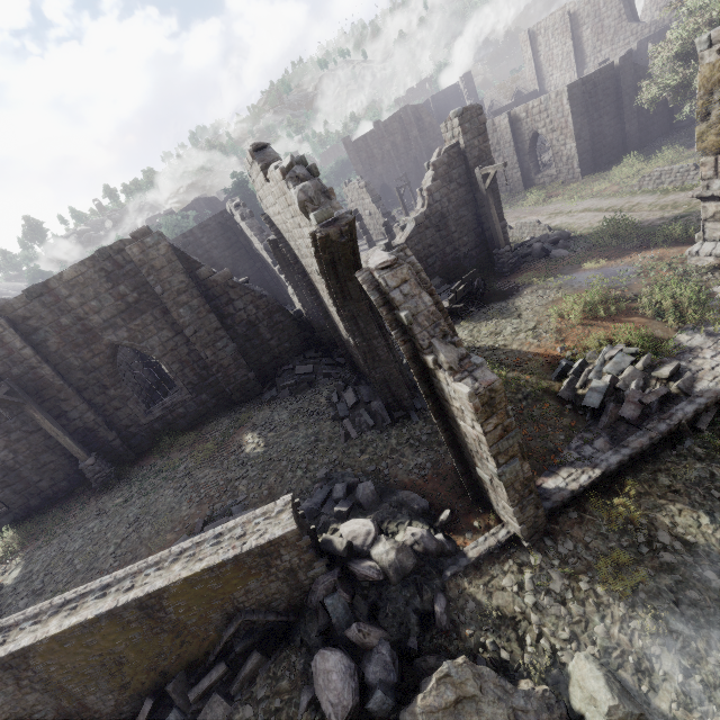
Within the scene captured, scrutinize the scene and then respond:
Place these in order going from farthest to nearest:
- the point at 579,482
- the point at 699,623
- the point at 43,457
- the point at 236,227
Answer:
the point at 236,227
the point at 43,457
the point at 579,482
the point at 699,623

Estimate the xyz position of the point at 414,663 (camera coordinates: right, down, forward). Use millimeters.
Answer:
(911, 5063, 6012)

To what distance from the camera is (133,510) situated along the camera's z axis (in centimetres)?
1119

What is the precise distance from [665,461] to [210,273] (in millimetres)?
14515

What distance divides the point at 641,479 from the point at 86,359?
16.8m

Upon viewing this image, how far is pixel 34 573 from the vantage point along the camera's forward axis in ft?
33.8

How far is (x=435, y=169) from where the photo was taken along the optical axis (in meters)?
16.0

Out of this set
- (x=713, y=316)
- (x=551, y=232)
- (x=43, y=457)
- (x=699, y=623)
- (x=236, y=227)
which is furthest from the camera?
(x=236, y=227)

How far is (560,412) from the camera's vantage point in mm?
8836

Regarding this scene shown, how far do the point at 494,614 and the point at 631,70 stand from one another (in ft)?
111

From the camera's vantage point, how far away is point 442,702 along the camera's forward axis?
16.2ft

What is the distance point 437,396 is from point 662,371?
5.94 m

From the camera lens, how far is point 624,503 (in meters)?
6.85

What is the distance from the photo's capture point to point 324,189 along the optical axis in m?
7.13

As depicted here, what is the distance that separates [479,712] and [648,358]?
8.25m

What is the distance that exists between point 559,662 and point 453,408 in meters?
4.22

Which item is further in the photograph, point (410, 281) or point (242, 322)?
point (242, 322)

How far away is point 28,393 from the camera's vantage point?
40.6 feet

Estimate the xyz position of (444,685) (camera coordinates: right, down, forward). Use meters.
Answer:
(1.19, 4.56, 5.04)

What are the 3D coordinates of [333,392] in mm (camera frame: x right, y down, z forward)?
(-959, 1163, 13055)

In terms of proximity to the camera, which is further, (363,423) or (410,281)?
(363,423)

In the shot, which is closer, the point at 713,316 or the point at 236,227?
the point at 713,316

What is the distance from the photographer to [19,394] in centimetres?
1158
